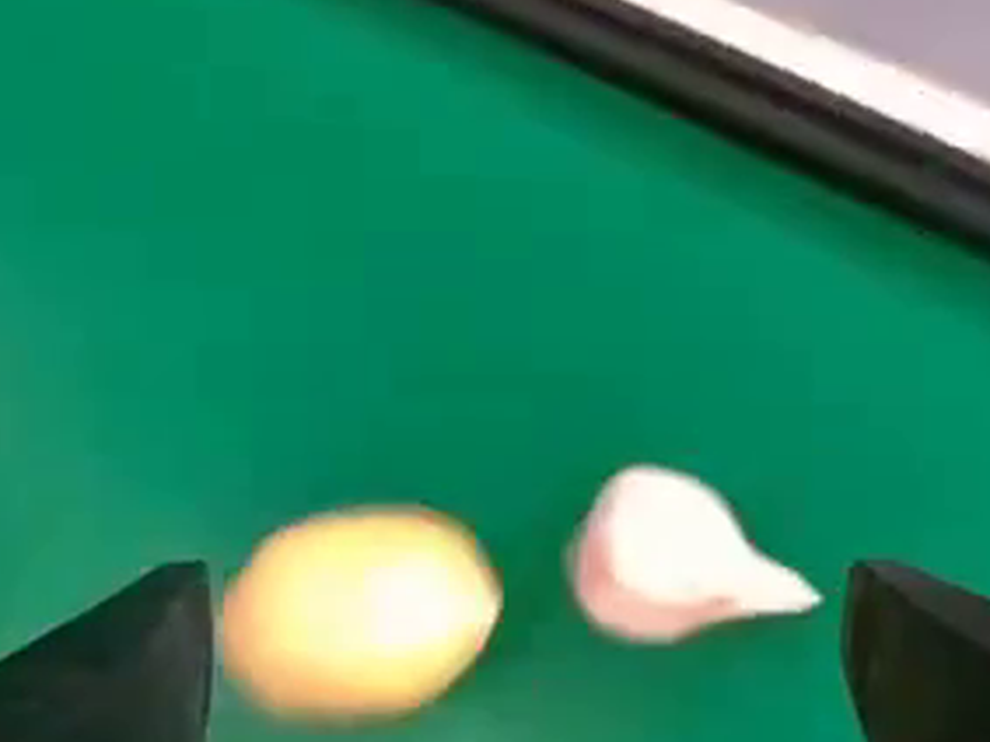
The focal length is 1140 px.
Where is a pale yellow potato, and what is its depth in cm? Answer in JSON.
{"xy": [362, 600], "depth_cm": 30.1}
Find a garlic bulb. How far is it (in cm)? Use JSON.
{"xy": [673, 572], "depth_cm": 29.6}
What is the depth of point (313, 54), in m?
0.406
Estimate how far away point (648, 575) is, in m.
0.297
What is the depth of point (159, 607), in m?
0.094
